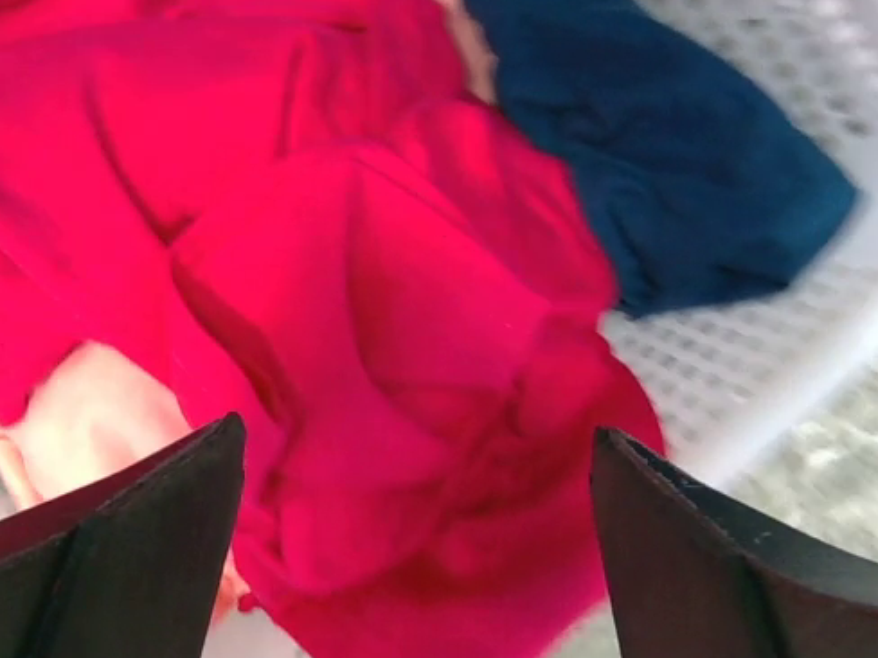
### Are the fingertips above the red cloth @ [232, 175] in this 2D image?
no

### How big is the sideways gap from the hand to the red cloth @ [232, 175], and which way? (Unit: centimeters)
5.3 cm left

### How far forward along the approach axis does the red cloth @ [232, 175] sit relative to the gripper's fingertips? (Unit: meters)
0.078 m

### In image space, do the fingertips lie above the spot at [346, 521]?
yes

